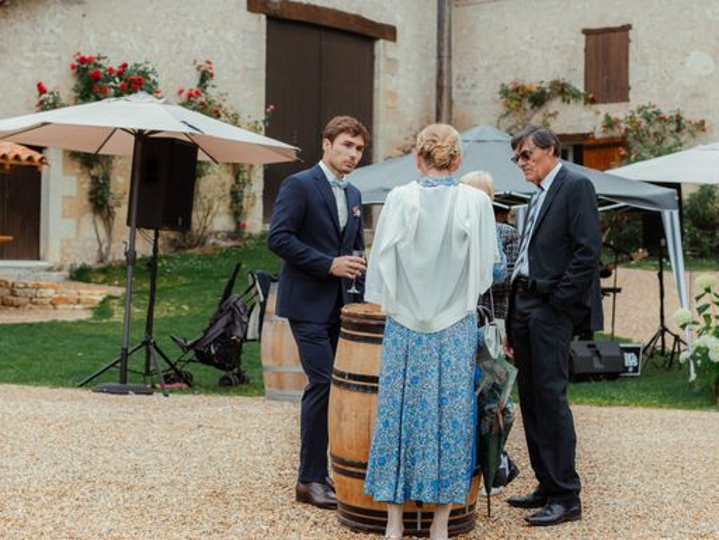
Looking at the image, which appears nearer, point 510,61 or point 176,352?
point 176,352

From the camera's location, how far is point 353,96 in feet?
77.5

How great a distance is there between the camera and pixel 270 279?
9.41 meters

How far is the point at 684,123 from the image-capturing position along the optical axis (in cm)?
2259

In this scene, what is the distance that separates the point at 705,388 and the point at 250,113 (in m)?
12.8

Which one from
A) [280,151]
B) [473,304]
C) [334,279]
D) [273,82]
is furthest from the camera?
[273,82]

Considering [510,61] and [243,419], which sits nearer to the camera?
[243,419]

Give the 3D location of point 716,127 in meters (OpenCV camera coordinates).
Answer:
(6.34, -2.53, 22.39)

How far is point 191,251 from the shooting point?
20733 mm

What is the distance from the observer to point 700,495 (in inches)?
235

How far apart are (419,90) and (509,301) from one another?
19.9m

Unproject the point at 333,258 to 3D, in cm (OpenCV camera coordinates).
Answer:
(-11, -5, 539)

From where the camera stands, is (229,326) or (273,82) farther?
(273,82)

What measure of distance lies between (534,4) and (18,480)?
20329 millimetres

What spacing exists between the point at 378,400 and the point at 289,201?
1123 millimetres

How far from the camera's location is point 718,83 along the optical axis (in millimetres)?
22354

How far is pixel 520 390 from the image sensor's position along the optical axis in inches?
213

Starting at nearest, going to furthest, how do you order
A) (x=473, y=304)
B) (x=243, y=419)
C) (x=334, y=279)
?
(x=473, y=304)
(x=334, y=279)
(x=243, y=419)

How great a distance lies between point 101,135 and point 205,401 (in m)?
2.78

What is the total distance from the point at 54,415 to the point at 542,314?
357 cm

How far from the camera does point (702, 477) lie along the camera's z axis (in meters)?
6.40

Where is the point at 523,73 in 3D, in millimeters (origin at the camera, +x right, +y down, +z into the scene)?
(3222, -3859, 24794)

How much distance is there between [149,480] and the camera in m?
5.86
